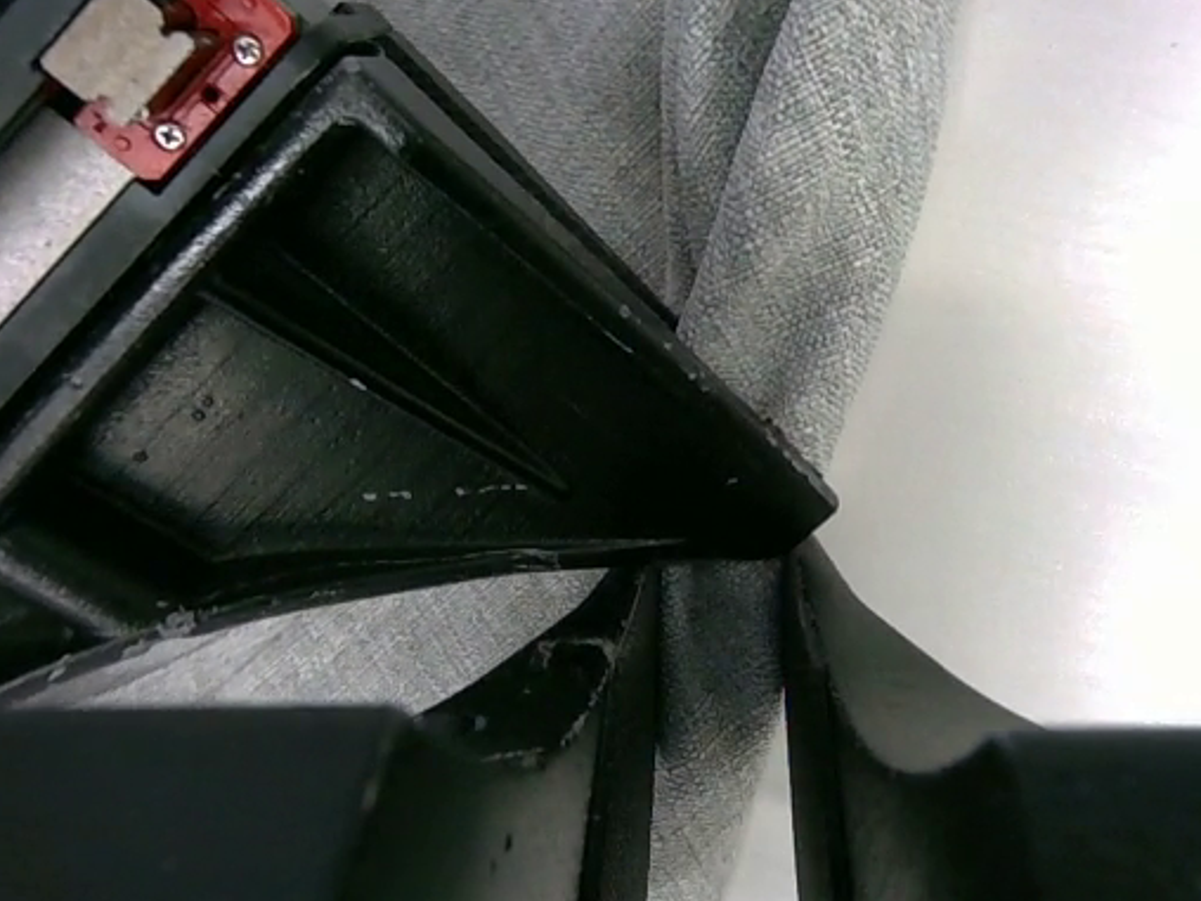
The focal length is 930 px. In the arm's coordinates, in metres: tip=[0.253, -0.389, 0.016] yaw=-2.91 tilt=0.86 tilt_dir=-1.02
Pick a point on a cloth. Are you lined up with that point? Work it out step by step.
Cloth: pixel (703, 39)
Going straight down, the gripper lands at: (732, 540)
Error right in the image: about 0.002 m
Error up in the image: about 0.078 m
Image right, in the arm's axes = (cos(yaw), sin(yaw)) = (cos(-2.91), sin(-2.91)) = (-0.973, -0.230)
Image up, in the arm's axes = (-sin(yaw), cos(yaw)) = (0.230, -0.973)
Move = error right * image right + error up * image up = 0.002 * (-0.973, -0.230) + 0.078 * (0.230, -0.973) = (0.016, -0.076) m
Goal = tip + move = (0.253, -0.389) + (0.016, -0.076) = (0.269, -0.465) m
Distance to move = sqrt(0.016^2 + (-0.076)^2) = 0.078 m
Lined up (within 0.02 m)? 0.078 >= 0.02, so no
